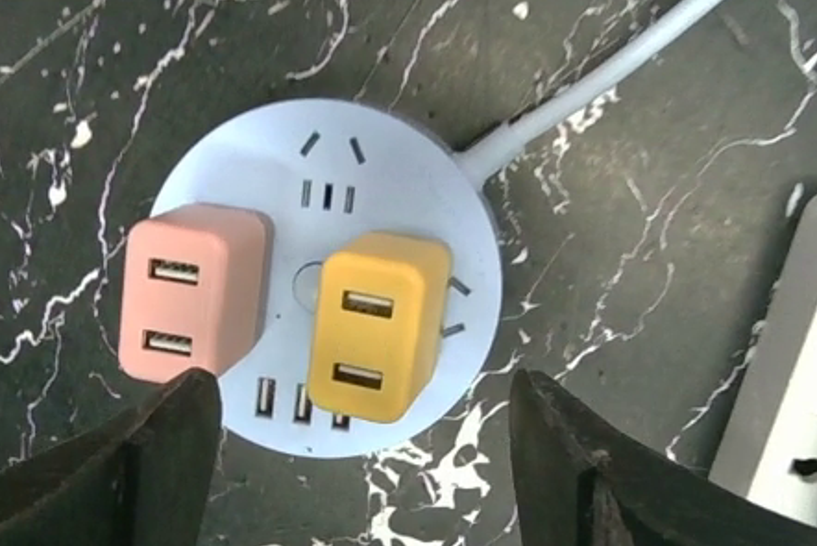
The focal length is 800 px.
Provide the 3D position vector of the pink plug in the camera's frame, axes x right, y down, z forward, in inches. (-1.9, -0.4, 7.5)
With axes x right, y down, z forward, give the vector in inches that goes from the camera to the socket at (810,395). (4.6, 1.2, 9.0)
